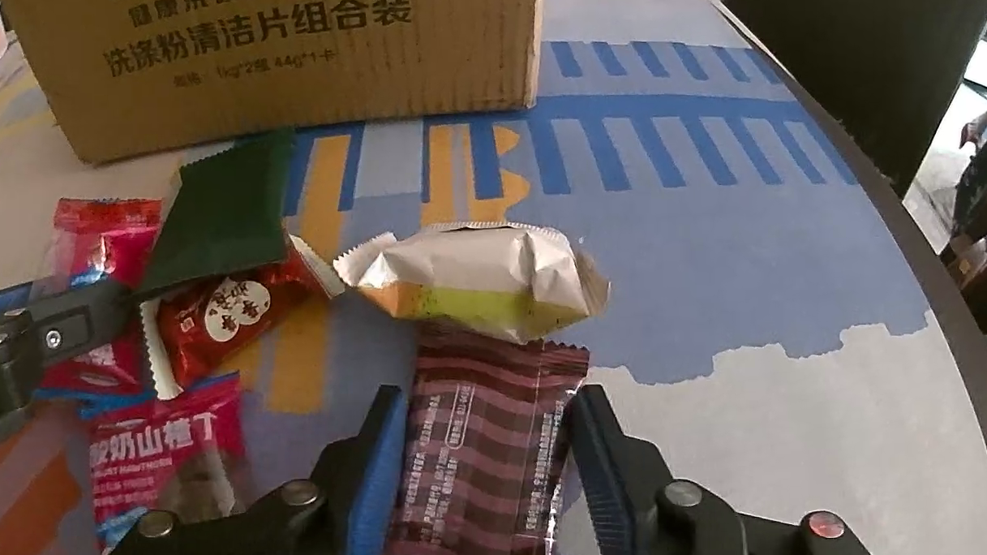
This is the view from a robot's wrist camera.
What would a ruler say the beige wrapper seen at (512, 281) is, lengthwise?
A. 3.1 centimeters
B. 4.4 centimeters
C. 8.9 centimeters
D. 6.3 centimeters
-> D. 6.3 centimeters
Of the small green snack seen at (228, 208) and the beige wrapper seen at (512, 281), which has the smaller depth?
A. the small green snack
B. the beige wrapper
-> B. the beige wrapper
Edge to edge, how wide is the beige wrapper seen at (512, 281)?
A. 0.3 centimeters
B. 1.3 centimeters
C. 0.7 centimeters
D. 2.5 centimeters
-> D. 2.5 centimeters
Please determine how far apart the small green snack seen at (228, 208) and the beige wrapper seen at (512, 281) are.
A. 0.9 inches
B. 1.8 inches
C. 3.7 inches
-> C. 3.7 inches
